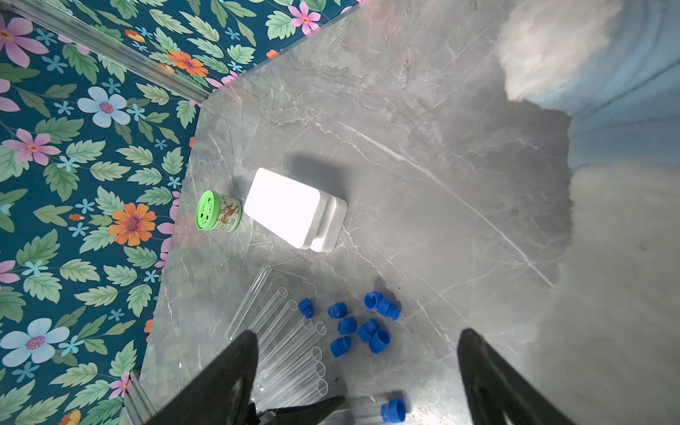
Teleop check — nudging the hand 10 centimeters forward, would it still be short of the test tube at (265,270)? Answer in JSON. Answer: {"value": true}
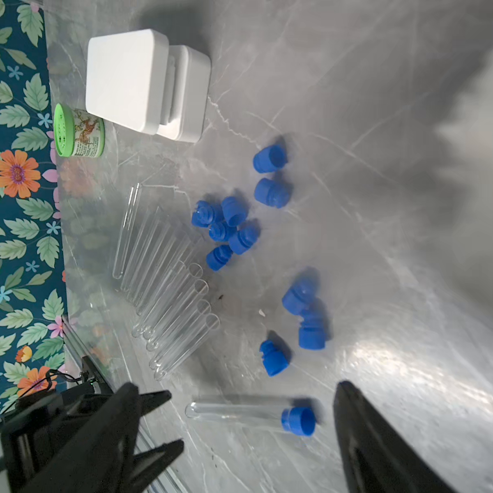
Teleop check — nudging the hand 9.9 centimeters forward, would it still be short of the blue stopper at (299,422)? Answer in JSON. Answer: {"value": false}
